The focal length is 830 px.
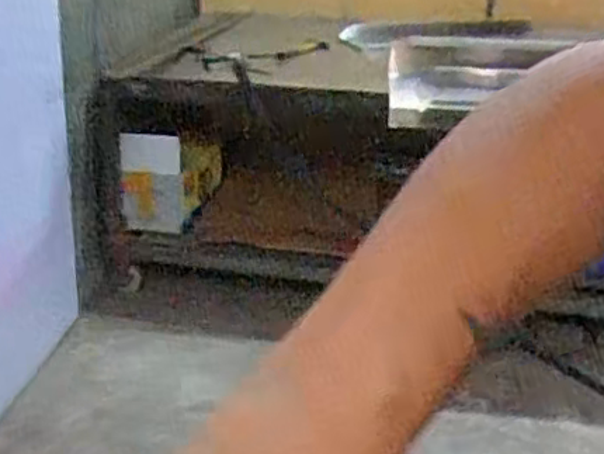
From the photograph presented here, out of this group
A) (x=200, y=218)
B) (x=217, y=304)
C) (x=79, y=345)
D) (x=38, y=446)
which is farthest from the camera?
(x=217, y=304)

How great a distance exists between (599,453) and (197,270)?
1.28 metres

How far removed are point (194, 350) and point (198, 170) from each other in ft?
1.78

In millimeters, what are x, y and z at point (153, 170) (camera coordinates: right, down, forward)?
(-444, -168, 2445)

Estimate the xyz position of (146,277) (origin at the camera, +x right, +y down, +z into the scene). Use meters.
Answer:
(-0.503, 0.164, 2.642)

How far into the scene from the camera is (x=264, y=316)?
2712 mm

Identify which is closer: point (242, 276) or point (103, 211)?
point (103, 211)

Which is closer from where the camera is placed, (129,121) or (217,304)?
(129,121)

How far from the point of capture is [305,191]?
2637 mm

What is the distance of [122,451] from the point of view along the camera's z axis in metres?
2.04

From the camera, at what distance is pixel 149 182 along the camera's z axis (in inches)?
96.73

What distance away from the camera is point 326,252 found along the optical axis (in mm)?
2668

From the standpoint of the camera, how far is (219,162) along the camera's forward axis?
8.208 feet

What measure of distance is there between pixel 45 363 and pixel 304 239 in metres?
0.90

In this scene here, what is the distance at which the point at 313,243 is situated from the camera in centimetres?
261.0

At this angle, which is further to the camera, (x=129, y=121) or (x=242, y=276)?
(x=242, y=276)

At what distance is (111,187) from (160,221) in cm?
21.7

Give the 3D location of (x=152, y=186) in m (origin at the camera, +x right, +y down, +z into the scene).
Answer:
(-0.449, -0.122, 2.452)

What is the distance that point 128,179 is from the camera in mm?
2390

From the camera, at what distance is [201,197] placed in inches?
99.38

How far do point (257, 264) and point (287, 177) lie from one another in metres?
0.35

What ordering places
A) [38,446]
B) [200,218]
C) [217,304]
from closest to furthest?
[38,446]
[200,218]
[217,304]

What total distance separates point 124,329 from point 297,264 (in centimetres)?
58.6
